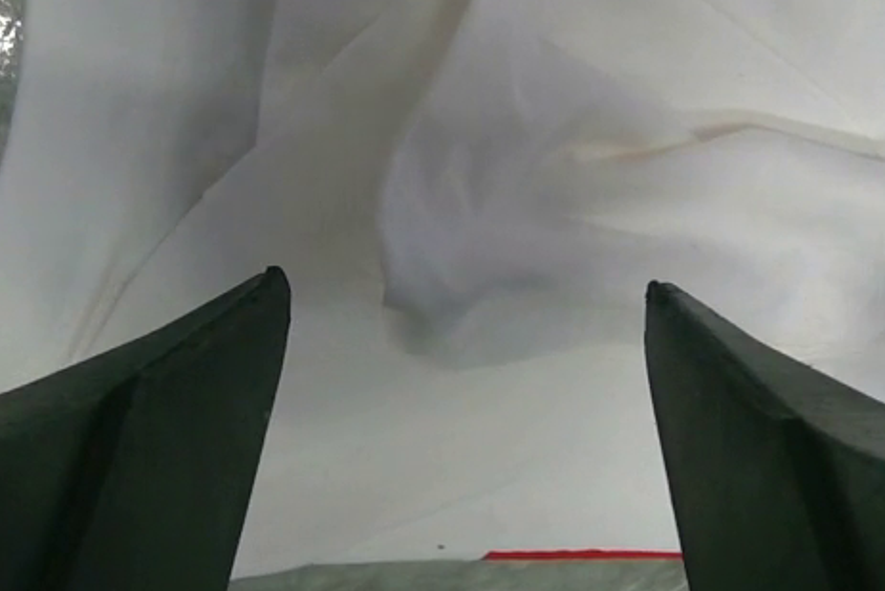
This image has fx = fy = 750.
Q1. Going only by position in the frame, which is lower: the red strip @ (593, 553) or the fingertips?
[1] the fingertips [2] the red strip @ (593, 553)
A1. [2] the red strip @ (593, 553)

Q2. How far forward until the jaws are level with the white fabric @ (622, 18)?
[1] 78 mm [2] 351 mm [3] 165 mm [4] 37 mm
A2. [1] 78 mm

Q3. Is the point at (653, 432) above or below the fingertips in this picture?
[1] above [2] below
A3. [2] below

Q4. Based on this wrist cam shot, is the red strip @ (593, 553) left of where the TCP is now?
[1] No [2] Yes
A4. [1] No

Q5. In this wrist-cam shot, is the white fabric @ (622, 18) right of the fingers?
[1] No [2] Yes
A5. [2] Yes

